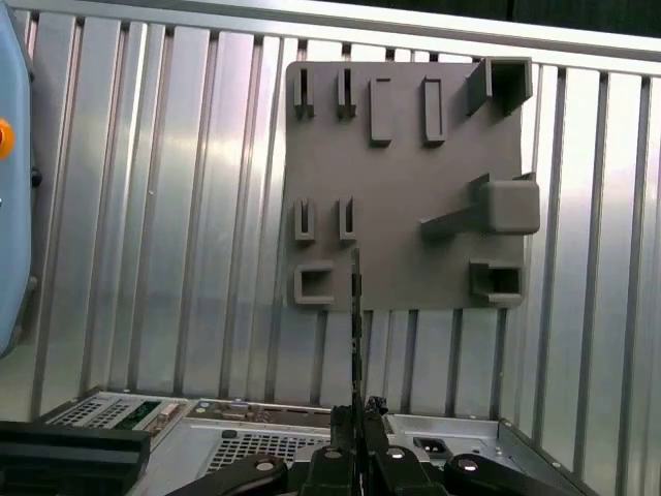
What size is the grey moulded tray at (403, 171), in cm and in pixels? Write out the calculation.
Physical span ≈ 21.4 cm
Edge pixels: (406, 63), (412, 307)
Apparent span = √((412 − 406)² + (307 − 63)²) = 244 px
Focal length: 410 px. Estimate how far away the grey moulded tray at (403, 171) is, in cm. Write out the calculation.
Distance from the camera = focal length × physical span ÷ apparent span = 410 × 21.4 ÷ 244 = 36.0 cm
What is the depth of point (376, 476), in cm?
11.2
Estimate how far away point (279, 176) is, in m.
0.359
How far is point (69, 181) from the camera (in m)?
0.352
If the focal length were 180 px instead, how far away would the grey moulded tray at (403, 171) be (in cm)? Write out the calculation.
Distance from the camera = focal length × physical span ÷ apparent span = 180 × 21.4 ÷ 244 = 15.8 cm
